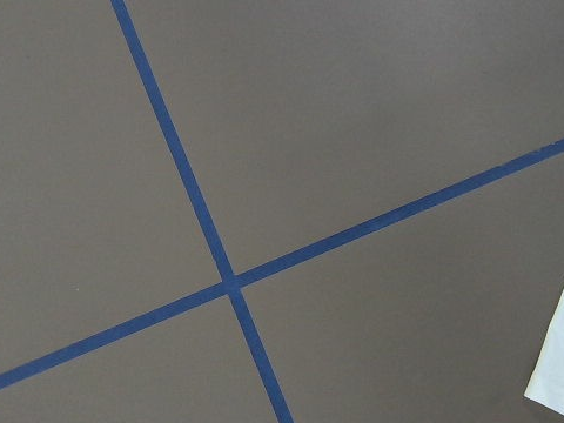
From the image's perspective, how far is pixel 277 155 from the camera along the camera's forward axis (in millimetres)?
436

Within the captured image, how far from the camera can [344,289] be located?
420mm

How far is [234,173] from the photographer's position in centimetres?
43.3

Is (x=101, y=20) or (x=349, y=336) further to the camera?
(x=101, y=20)

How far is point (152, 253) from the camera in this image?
0.420 metres

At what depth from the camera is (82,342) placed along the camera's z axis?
40.8cm

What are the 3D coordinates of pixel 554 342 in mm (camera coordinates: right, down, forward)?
(208, 100, 417)

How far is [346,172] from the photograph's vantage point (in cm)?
43.5

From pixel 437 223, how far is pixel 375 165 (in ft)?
0.221

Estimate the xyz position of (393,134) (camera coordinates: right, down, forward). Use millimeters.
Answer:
(90, -62, 441)

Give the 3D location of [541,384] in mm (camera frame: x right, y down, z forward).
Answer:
(196, 131, 411)

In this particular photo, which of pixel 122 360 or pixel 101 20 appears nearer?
pixel 122 360

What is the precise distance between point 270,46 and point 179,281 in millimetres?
205

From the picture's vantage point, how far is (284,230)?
0.426 m

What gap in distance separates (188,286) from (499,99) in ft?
0.962

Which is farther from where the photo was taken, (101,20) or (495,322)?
(101,20)

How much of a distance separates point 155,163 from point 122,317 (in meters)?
0.121

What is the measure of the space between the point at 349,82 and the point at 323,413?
0.259 meters

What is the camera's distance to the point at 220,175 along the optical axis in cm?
43.2

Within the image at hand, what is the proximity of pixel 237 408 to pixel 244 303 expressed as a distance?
76 millimetres

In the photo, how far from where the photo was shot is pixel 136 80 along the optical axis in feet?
1.454
